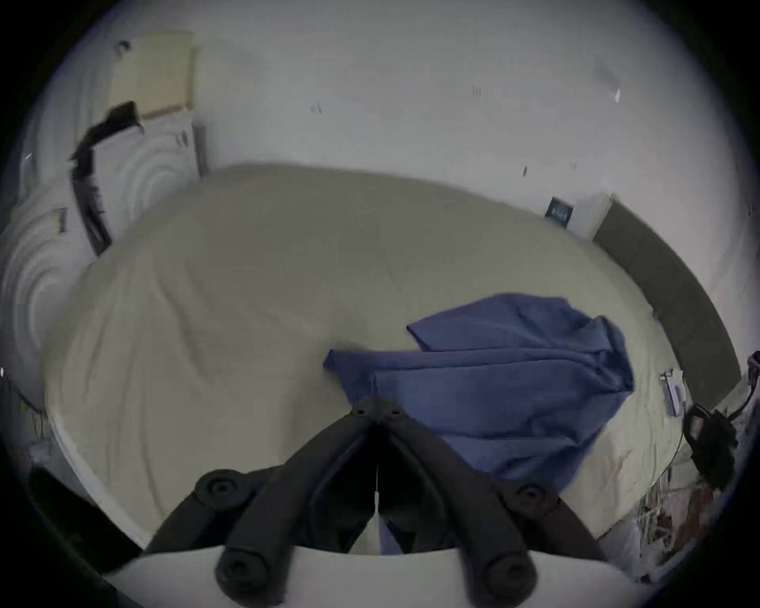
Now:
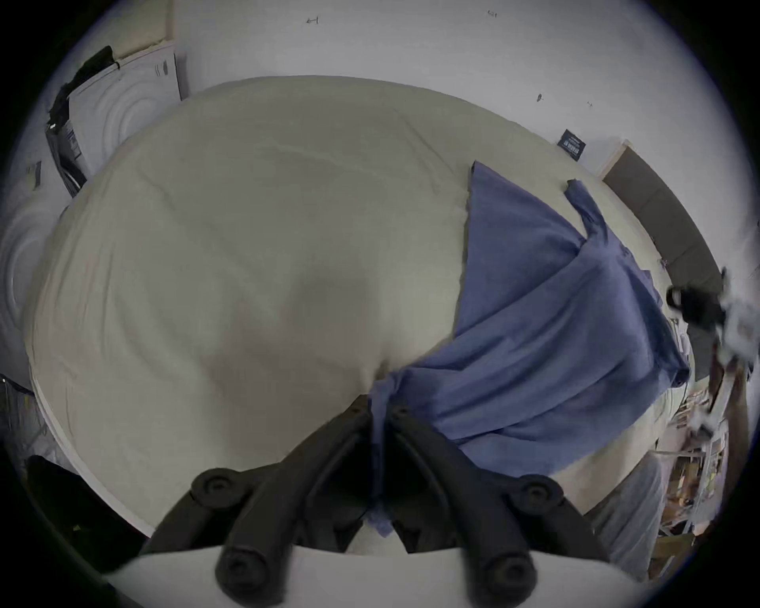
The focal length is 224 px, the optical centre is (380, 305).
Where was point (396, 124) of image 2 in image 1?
[388, 249]
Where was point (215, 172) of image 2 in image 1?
[223, 313]
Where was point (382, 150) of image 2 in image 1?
[369, 297]
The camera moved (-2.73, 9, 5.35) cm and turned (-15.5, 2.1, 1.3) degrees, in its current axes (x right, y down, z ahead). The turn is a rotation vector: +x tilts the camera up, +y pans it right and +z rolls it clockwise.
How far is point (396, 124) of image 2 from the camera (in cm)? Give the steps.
In image 1: (388, 249)
Lens distortion: too large to triangulate
Estimated depth ≈ 26.8 cm
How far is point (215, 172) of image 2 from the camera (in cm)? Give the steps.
In image 1: (223, 313)
Lens distortion: too large to triangulate
Estimated depth ≈ 16.3 cm
